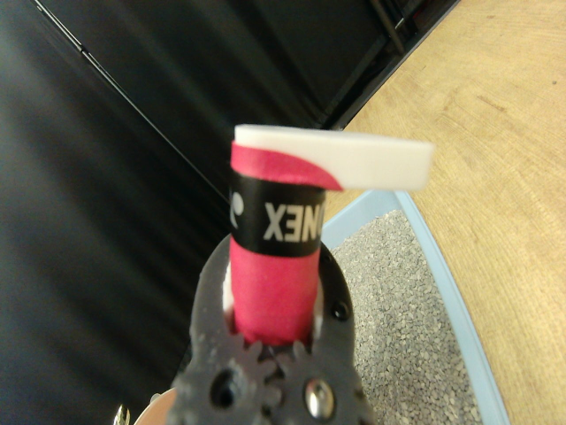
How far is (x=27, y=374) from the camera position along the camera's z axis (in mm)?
395

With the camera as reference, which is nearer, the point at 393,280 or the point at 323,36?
the point at 393,280

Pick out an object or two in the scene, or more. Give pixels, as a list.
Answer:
- red handle (274, 274)

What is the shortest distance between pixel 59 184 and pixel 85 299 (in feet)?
0.684

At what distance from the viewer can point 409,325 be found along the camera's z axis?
15.6 centimetres

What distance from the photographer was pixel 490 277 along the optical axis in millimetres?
167

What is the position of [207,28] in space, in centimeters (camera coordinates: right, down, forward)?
(-10.0, -29.2, 44.4)

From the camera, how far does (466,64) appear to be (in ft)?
0.966

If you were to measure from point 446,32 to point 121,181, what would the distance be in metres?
0.608

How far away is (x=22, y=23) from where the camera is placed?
43.5 centimetres

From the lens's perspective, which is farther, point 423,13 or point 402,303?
point 423,13

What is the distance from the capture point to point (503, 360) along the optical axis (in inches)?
5.52

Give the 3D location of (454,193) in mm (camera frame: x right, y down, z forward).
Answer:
(166, -3, 223)

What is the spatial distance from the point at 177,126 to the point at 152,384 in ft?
1.555

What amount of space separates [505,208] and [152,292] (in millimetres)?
515

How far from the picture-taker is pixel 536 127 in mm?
190

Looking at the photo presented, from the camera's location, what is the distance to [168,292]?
0.497 m
